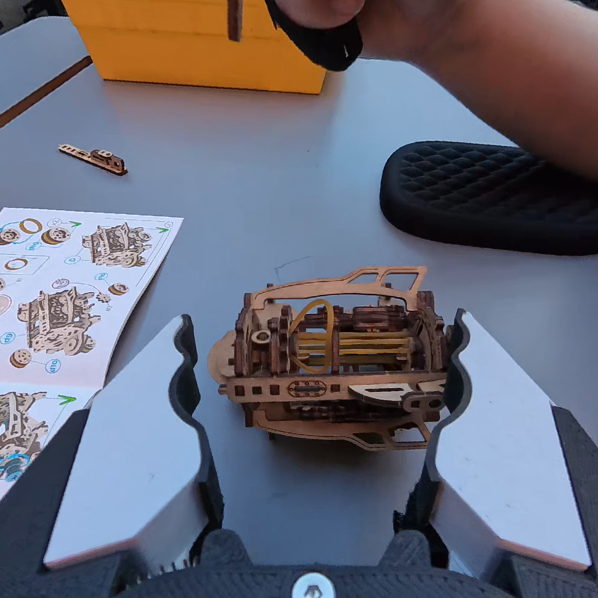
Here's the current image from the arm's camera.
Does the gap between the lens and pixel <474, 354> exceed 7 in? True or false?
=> False
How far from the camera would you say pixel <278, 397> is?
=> 0.12 m
